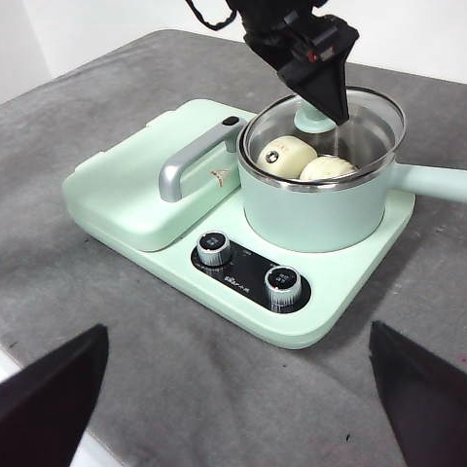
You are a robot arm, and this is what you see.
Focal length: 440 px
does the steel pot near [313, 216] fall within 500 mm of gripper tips yep
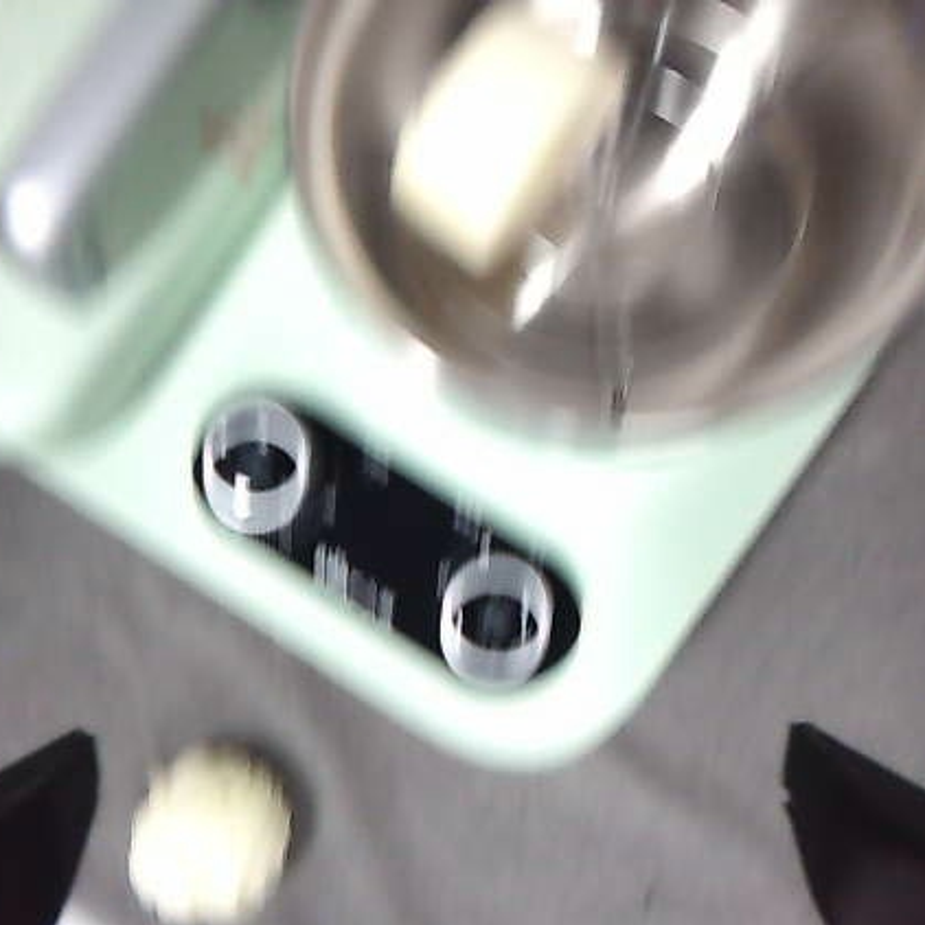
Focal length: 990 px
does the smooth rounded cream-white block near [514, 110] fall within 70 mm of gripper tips nope
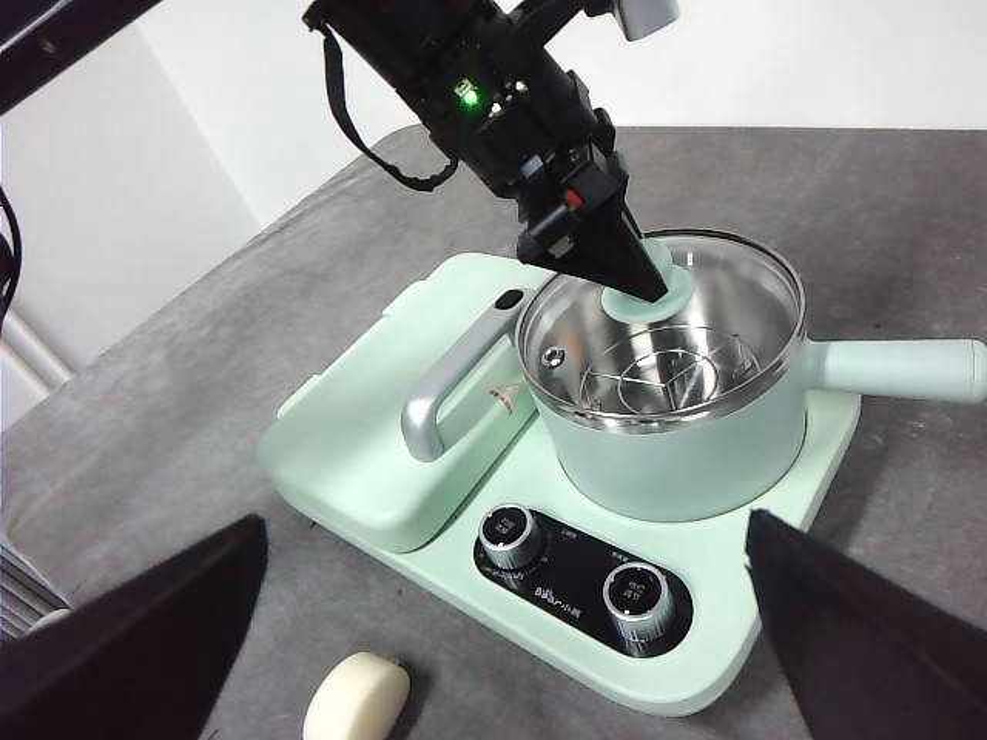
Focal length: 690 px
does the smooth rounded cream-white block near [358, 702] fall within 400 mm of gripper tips yep
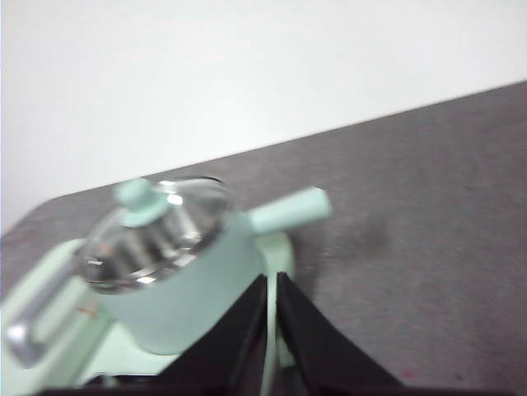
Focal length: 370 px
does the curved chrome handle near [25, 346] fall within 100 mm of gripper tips nope
